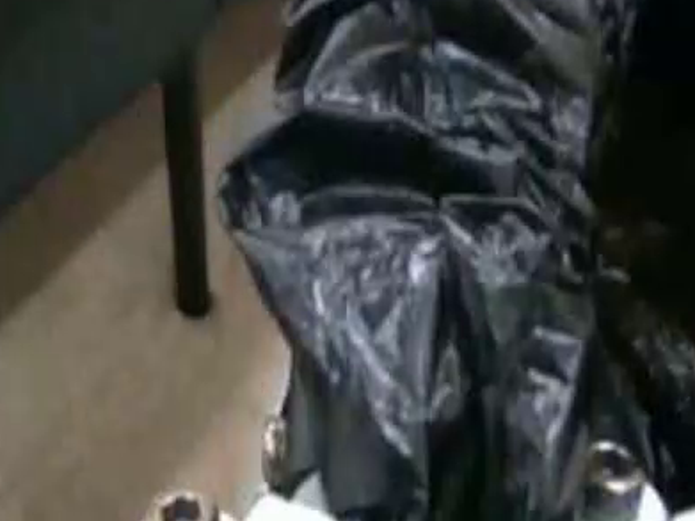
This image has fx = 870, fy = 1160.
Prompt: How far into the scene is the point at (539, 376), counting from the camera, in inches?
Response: 3.8

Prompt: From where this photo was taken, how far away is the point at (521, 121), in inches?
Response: 4.3

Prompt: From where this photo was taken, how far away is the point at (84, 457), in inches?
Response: 21.7

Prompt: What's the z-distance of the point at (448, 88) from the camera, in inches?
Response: 4.3

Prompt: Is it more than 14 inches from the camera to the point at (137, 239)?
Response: Yep.

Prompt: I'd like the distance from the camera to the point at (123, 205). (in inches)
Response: 27.1

